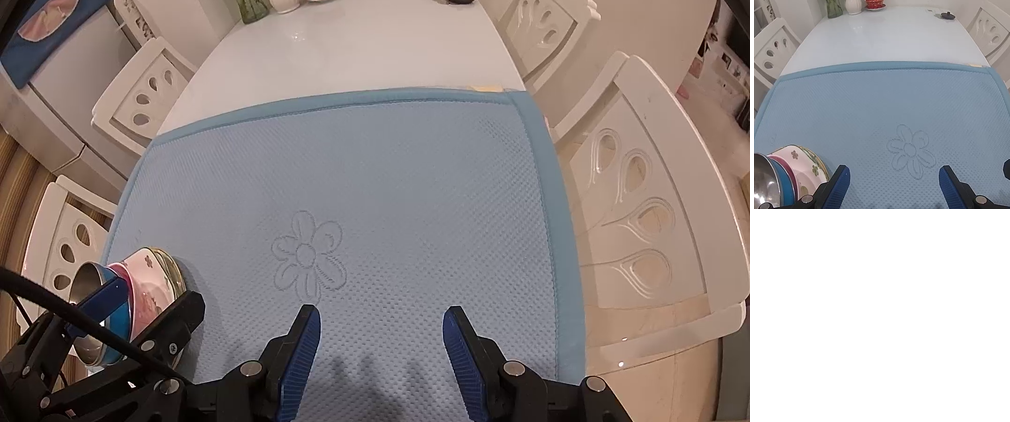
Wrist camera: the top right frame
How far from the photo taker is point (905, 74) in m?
0.408

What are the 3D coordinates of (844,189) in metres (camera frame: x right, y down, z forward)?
(-0.028, 0.059, 0.097)

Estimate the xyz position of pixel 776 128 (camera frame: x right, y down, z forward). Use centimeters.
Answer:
(-27.7, 5.3, 34.2)

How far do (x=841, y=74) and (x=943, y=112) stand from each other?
28.8 cm

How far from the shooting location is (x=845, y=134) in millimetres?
316

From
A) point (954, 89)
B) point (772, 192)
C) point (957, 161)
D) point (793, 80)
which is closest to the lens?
point (772, 192)

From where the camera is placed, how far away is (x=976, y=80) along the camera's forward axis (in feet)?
1.243

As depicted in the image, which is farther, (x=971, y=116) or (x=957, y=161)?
(x=971, y=116)

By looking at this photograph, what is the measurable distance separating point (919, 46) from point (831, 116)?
367mm

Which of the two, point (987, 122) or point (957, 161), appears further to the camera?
point (987, 122)

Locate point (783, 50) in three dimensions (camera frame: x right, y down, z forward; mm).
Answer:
(-469, -271, 618)

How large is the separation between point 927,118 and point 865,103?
140 millimetres

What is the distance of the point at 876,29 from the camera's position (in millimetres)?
614

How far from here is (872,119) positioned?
33.2 cm

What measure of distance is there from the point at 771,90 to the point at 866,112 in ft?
1.172

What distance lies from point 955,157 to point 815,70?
448mm

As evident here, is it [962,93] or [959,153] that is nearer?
[959,153]

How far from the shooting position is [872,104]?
14.00 inches

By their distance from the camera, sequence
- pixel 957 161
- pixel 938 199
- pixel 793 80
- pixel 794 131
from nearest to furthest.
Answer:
1. pixel 938 199
2. pixel 957 161
3. pixel 794 131
4. pixel 793 80

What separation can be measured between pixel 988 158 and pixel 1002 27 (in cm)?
58.1

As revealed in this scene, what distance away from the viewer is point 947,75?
1.299 feet

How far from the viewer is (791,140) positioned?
318mm

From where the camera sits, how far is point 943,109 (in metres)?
0.333
